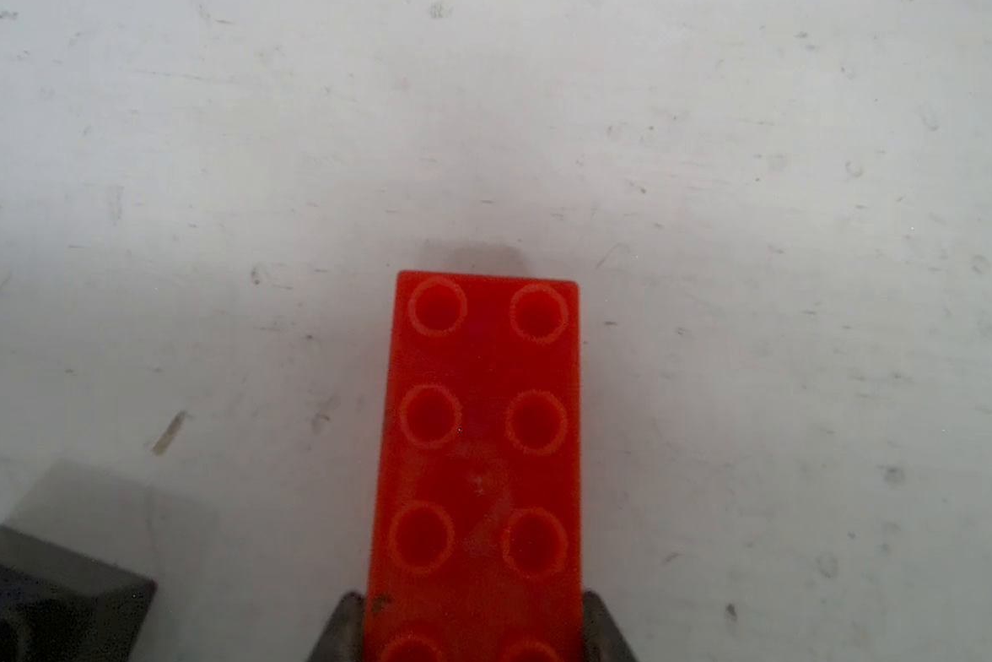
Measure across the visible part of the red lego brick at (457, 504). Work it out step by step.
Real span ≈ 3.0 cm
Opposite edges: (376, 500), (578, 512)
Span in the image = sqrt((578 - 376)^2 + (512 - 500)^2) = 202 px
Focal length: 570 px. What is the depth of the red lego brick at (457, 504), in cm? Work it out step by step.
Distance from the camera = focal length * real span / span in the image = 570 * 3.0 / 202 = 8.5 cm
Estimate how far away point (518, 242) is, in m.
0.12
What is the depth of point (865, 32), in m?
0.14
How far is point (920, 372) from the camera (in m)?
0.12
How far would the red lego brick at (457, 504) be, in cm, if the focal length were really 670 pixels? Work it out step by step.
Distance from the camera = focal length * real span / span in the image = 670 * 3.0 / 202 = 10.0 cm
